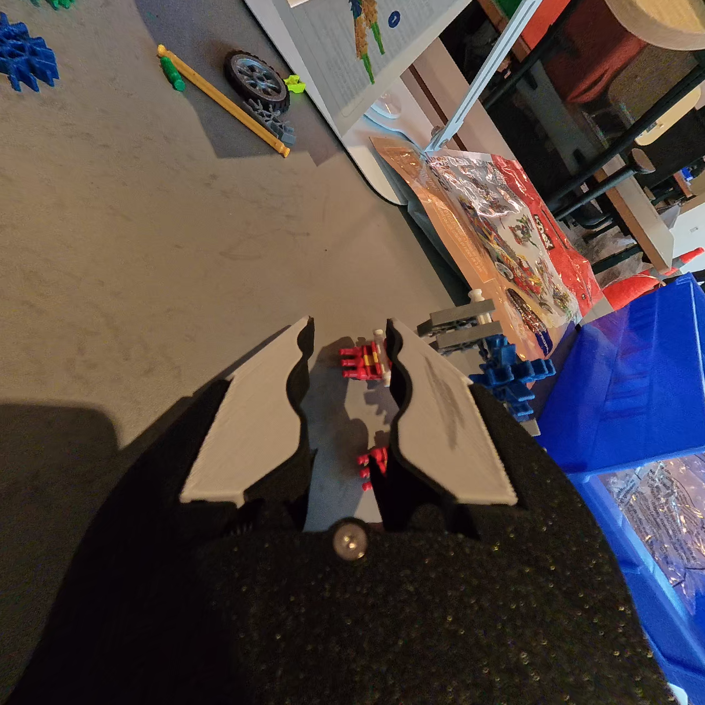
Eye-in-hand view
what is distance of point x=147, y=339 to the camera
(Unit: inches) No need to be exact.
5
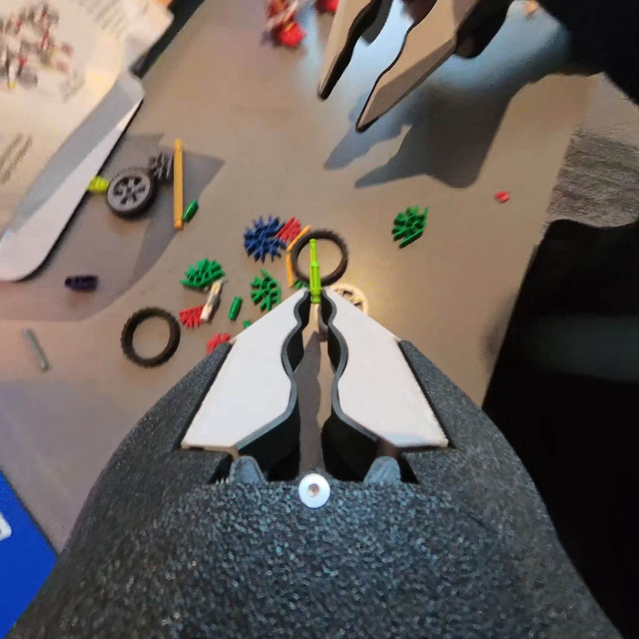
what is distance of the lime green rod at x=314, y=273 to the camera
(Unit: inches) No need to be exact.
6
